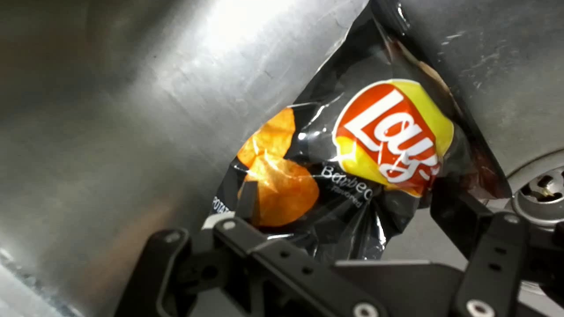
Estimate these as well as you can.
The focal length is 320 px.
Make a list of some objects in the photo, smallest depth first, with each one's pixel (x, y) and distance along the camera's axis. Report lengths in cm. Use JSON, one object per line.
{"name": "stainless steel sink", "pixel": [122, 122], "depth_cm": 18.6}
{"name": "metal sink drain strainer", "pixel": [540, 201], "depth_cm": 22.5}

